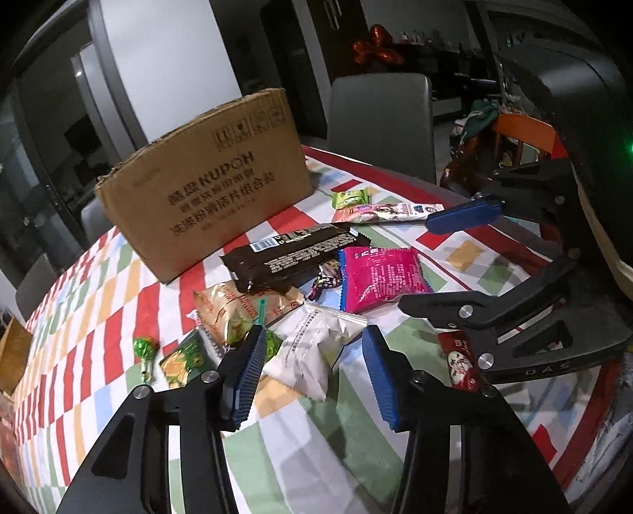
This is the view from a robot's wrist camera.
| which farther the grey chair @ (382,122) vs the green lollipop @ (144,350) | the grey chair |
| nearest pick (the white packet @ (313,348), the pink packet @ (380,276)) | the white packet |
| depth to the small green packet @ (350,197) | 27 cm |
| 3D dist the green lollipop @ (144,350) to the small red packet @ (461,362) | 26 cm |
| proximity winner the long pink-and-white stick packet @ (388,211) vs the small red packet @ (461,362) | the small red packet |
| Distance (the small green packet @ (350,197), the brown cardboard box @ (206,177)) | 16 cm |
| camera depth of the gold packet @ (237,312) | 17 cm |
